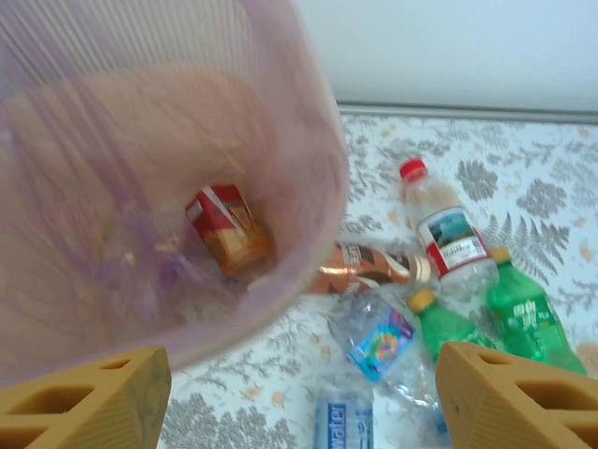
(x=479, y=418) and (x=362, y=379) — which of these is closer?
(x=479, y=418)

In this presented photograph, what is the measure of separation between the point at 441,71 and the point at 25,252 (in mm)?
538

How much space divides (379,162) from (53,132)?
1.225ft

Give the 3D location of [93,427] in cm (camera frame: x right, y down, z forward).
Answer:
(-3.5, 3.5, 6.2)

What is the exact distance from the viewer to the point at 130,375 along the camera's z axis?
7.5 cm

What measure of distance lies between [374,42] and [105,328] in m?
0.466

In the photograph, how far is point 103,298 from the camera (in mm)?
389

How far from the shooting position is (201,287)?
408 mm

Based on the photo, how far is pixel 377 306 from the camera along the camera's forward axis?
37.8 centimetres

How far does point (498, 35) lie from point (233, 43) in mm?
392

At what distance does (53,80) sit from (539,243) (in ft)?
1.803

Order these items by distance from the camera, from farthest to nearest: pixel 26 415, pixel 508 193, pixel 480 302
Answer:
1. pixel 508 193
2. pixel 480 302
3. pixel 26 415

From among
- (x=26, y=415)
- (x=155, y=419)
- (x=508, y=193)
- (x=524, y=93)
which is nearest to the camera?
(x=26, y=415)

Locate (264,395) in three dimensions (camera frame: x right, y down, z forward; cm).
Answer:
(-3.7, 18.0, 38.7)

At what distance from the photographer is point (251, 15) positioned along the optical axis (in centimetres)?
21.6

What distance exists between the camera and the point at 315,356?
1.328ft

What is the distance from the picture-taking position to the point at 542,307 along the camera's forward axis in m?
0.378

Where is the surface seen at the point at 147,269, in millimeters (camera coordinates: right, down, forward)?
(-169, 50, 411)

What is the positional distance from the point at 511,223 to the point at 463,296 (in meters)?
0.133

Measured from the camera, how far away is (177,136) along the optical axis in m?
0.357

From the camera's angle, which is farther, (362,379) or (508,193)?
(508,193)

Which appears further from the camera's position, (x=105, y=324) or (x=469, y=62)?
(x=469, y=62)

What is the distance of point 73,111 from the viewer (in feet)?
0.986
